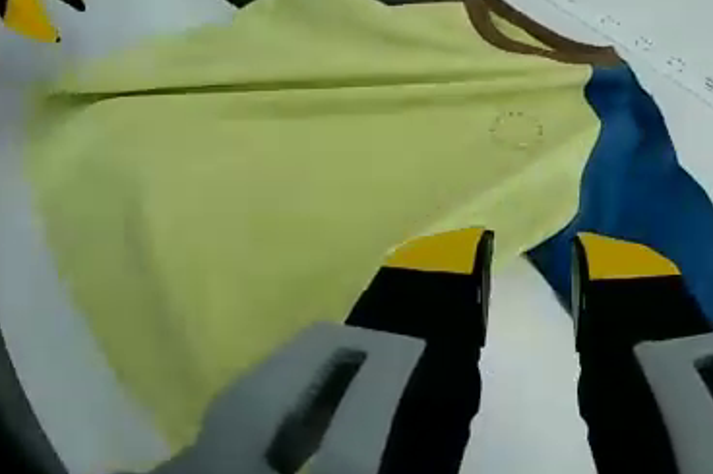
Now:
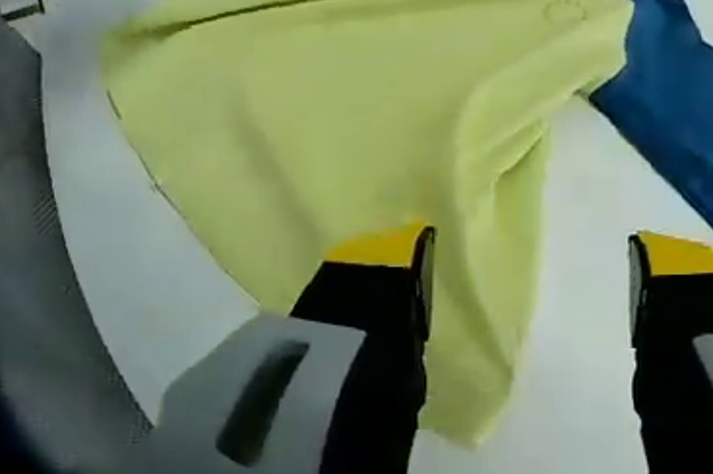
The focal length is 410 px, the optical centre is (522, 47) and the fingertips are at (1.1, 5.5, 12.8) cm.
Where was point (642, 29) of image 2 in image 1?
[607, 156]
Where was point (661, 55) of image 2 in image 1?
[625, 188]
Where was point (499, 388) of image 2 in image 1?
out of view
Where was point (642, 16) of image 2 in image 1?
[609, 137]
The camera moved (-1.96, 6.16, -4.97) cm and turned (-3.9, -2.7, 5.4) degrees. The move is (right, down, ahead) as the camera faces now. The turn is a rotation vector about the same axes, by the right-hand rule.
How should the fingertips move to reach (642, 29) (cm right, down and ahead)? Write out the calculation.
In image 1: (607, 156)
Lens distortion: small
With the camera's turn undone = (607, 156) rotated by (3.9, 2.7, -5.4) degrees = (634, 118)
Shift in y = 118 - 29 = 89 px
Pixels from centre = 118 - 47 = 71 px
Depth = (focal length × move down - pixels from centre × move ahead) / shift = (410 × 6.16 - 71 × (-4.97)) / 89 = (2525.6 - (-352.87)) / 89 = 2878.47 / 89 = 32.3 cm
Right of the camera ≈ 9.7 cm
Down from the camera ≈ -1.5 cm
From the fingertips = (right, down, depth) - fingertips = (9.7, -1.5, 32.3) - (1.1, 5.5, 12.8) = (8.6, -7.0, 19.5) cm
Is that point where the fingertips would close? no
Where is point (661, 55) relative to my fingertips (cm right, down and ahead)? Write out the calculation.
In image 1: (625, 188)
Lens distortion: too large to triangulate
Depth by eye ≈ 29.6 cm
Right of the camera ≈ 10.4 cm
Down from the camera ≈ 0.5 cm
From the fingertips = (right, down, depth) - fingertips = (10.4, 0.5, 29.6) - (1.1, 5.5, 12.8) = (9.3, -5.0, 16.8) cm
Is that point where the fingertips would close? no
